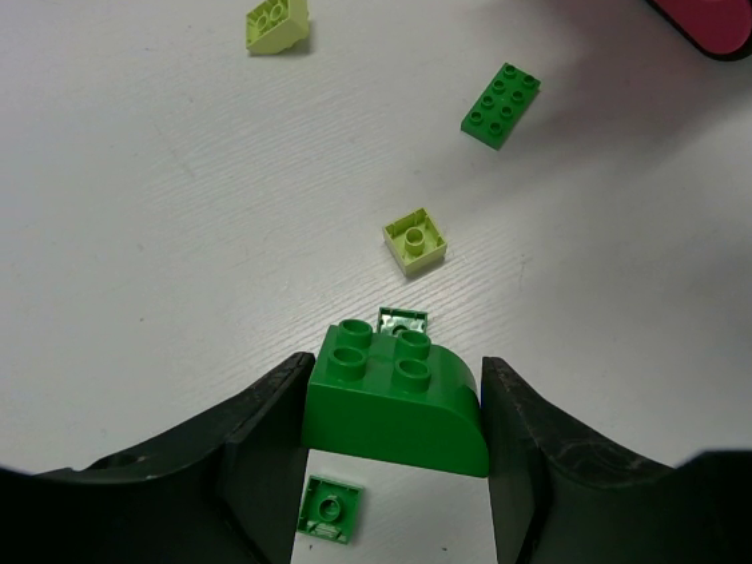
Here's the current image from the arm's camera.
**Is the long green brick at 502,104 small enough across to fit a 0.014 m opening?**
No.

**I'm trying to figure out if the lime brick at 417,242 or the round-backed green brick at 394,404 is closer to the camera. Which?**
round-backed green brick

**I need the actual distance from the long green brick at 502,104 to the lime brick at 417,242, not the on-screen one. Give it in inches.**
5.0

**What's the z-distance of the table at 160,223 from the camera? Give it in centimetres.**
36.6

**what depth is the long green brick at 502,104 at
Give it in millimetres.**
386

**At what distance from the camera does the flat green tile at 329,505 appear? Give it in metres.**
0.310

